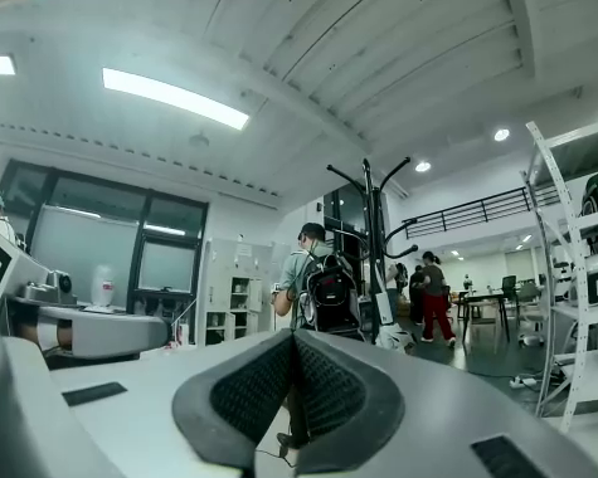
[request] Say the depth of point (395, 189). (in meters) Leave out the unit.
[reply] 5.84
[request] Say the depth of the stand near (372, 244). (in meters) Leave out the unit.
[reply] 0.61
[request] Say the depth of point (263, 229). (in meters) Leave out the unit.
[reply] 3.24
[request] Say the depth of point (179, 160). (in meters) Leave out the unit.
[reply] 2.32
